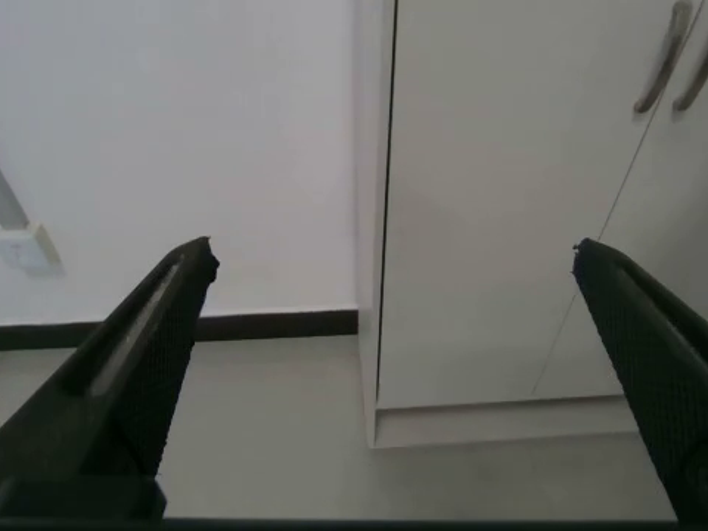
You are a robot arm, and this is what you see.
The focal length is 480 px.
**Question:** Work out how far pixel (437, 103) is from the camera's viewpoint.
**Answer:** 364 mm

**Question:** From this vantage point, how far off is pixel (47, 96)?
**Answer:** 587 mm

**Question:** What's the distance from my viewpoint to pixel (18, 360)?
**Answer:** 833 mm

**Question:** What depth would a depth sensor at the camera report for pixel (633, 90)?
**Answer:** 375 mm

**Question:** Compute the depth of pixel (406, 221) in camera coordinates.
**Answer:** 434 mm

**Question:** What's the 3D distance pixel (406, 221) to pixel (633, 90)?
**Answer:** 208 mm

